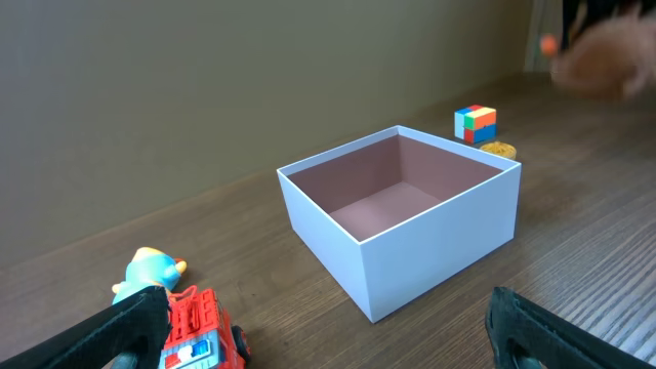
**Would at least one of these be false in the camera view: 'the wheel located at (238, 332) is left of the gripper', 'the gripper is right of the wheel'?**
no

**Should an alarm that triggers when the wheel is right of the gripper in the camera view stay silent?**
yes

